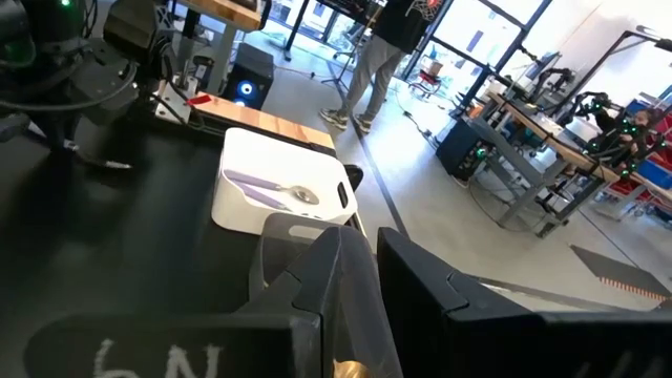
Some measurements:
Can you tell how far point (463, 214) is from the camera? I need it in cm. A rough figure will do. 293 cm
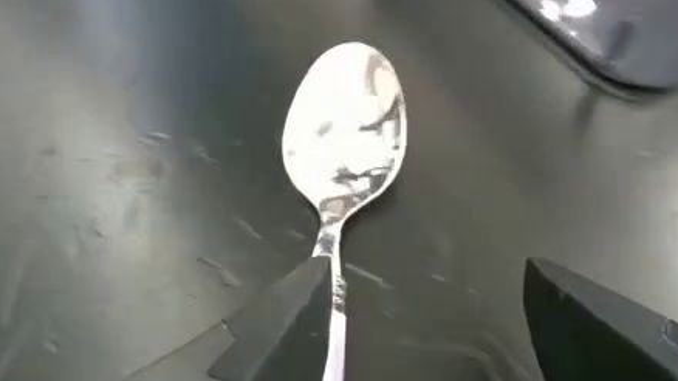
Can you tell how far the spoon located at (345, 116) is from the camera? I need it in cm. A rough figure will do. 15 cm
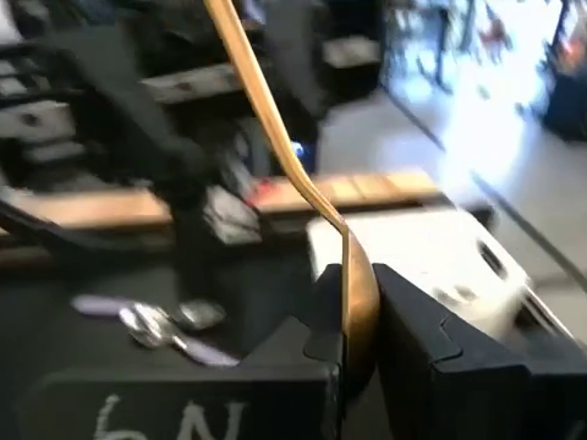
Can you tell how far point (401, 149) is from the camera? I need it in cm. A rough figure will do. 293 cm
